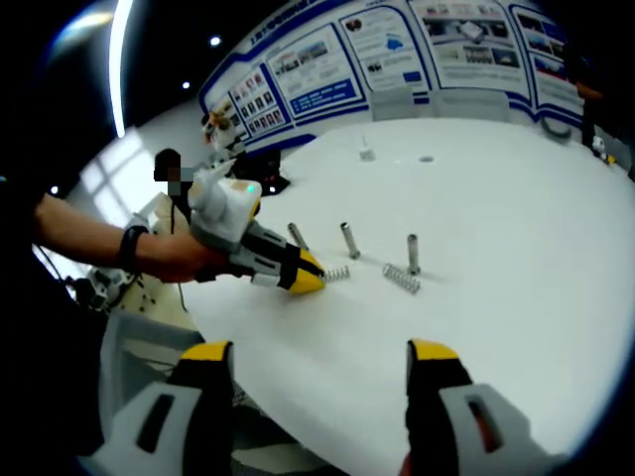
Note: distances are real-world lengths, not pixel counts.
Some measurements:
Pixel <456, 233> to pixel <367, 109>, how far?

Around 2.31 metres, point to point.

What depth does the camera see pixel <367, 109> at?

Approximately 1.96 metres.

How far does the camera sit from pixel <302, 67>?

The camera is 1.87 metres from pixel <302, 67>.

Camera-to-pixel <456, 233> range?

I'd estimate 0.26 metres.

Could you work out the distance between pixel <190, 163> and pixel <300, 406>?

I get 4.74 metres.

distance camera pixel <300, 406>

0.17 metres or so.

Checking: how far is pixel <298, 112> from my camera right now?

It's roughly 2.48 metres from the lens.

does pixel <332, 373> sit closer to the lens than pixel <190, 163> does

yes

